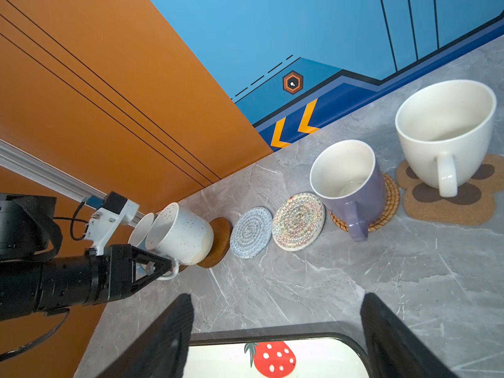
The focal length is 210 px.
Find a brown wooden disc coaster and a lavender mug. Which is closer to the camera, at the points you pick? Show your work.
Brown wooden disc coaster: pixel (220, 225), depth ≈ 48.9 cm
Lavender mug: pixel (346, 177), depth ≈ 32.9 cm
Compare the depths: 32.9 < 48.9
Closer: lavender mug
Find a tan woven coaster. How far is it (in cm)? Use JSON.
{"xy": [392, 198], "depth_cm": 30.4}
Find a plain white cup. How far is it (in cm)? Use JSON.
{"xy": [445, 117], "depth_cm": 24.9}
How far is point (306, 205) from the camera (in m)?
0.38
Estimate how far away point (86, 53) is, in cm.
41.4
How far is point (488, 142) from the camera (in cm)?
20.7
